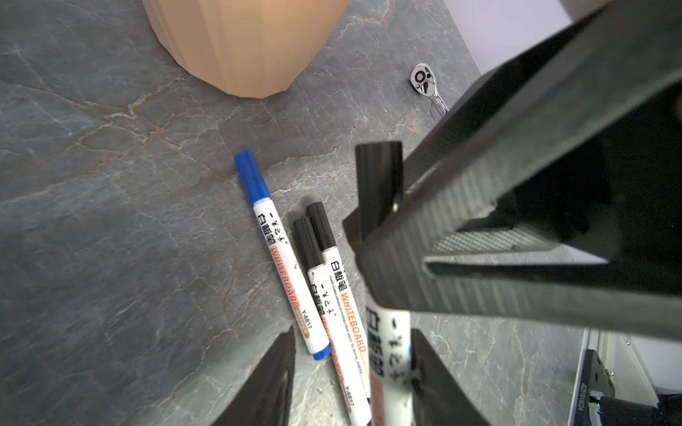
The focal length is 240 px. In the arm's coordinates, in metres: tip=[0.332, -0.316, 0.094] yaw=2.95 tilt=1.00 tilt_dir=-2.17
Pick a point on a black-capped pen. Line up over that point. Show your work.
Black-capped pen: pixel (389, 346)
Where the gripper would land: (343, 348)
Offset right in the image ≈ -0.002 m
Offset up in the image ≈ 0.003 m
Image right, in the arm's axes = (cos(yaw), sin(yaw)) = (cos(2.95), sin(2.95)) = (-0.982, 0.190)
Image up, in the arm's axes = (-sin(yaw), cos(yaw)) = (-0.190, -0.982)
Move = offset right * image right + offset up * image up = -0.002 * (-0.982, 0.190) + 0.003 * (-0.190, -0.982) = (0.001, -0.003) m
New position = tip + move = (0.332, -0.316) + (0.001, -0.003) = (0.333, -0.319) m
Length of the move = sqrt(0.001^2 + (-0.003)^2) = 0.003 m
Lined up to begin with (within 0.02 m)? 0.003 < 0.02, so yes
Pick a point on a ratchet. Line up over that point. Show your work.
Ratchet: pixel (423, 79)
Where the gripper would land: (343, 348)
Offset right in the image ≈ 0.155 m
Offset up in the image ≈ 0.284 m
Image right, in the arm's axes = (cos(yaw), sin(yaw)) = (cos(2.95), sin(2.95)) = (-0.982, 0.190)
Image up, in the arm's axes = (-sin(yaw), cos(yaw)) = (-0.190, -0.982)
Move = offset right * image right + offset up * image up = 0.155 * (-0.982, 0.190) + 0.284 * (-0.190, -0.982) = (-0.206, -0.249) m
New position = tip + move = (0.332, -0.316) + (-0.206, -0.249) = (0.126, -0.565) m
Length of the move = sqrt((-0.206)^2 + (-0.249)^2) = 0.323 m
Lined up to begin with (within 0.02 m)? 0.323 >= 0.02, so no
